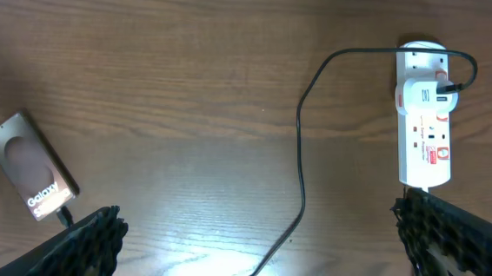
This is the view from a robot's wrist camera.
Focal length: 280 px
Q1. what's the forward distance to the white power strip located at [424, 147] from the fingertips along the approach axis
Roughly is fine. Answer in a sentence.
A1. In the gripper's forward direction, the gap from the tips to the white power strip located at [424, 147] measures 27 cm.

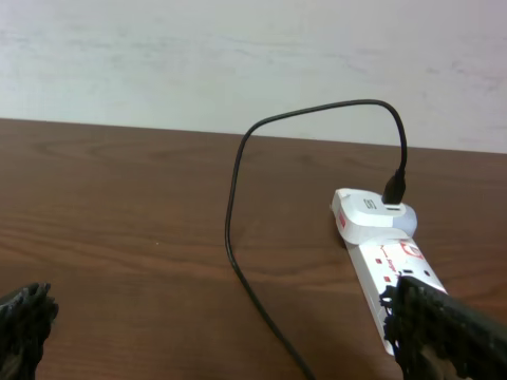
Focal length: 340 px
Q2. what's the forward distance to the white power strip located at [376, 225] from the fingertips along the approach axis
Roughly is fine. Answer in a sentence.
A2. In the gripper's forward direction, the gap from the tips to the white power strip located at [376, 225] measures 21 cm.

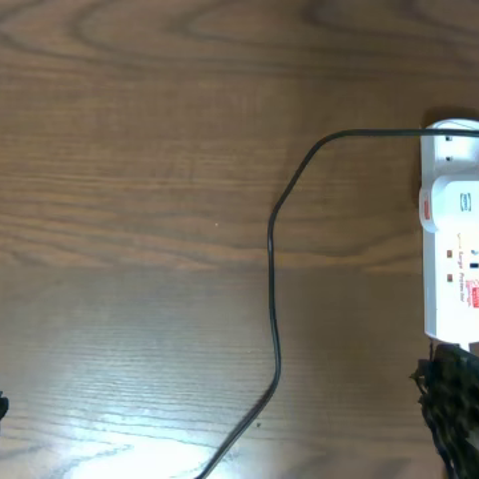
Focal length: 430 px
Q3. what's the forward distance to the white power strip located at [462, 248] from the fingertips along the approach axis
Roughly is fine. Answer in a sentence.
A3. In the gripper's forward direction, the gap from the tips to the white power strip located at [462, 248] measures 29 cm.

